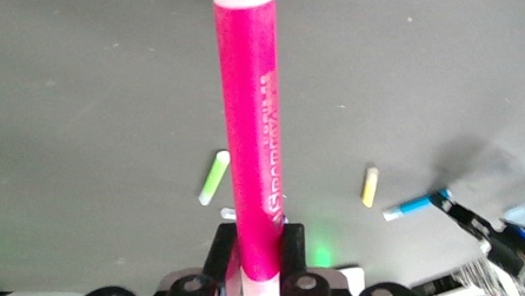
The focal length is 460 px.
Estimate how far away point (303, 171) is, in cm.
61.4
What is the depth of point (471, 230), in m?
0.724
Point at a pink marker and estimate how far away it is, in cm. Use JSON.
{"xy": [244, 2], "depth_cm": 10.3}
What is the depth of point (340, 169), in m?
0.633
